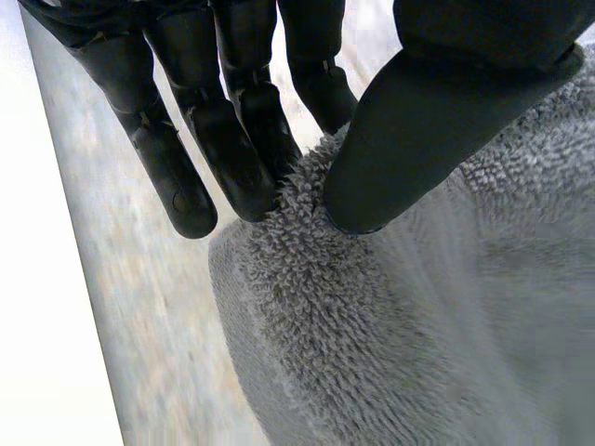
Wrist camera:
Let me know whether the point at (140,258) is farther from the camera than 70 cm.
no
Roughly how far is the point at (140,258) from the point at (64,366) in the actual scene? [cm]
18.0
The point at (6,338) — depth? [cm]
46.6
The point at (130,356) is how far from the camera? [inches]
21.3
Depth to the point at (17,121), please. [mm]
609
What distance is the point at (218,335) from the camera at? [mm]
540
